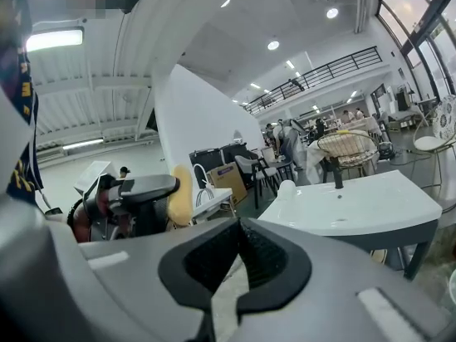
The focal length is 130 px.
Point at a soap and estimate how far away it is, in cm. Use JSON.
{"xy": [180, 195], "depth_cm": 16.2}
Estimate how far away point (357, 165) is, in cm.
76.9
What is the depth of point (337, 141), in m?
1.021
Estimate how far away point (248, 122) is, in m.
4.437
